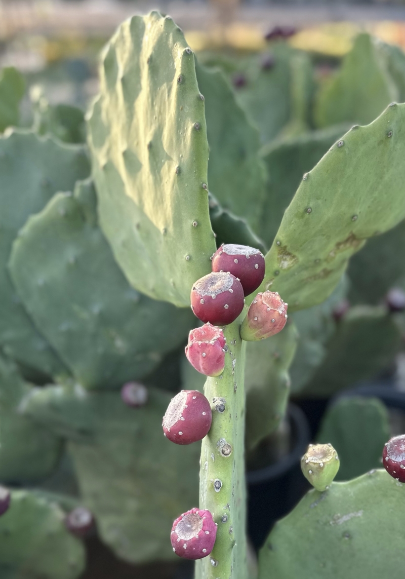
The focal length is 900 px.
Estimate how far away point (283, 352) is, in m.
1.021
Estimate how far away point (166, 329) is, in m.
1.146
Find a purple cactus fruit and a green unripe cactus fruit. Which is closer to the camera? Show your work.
Purple cactus fruit: at (217, 298), depth ≈ 75.9 cm
Green unripe cactus fruit: at (320, 465), depth ≈ 83.9 cm
Comparison: 75.9 < 83.9
Closer to the camera: purple cactus fruit
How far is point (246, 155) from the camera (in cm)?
119.2
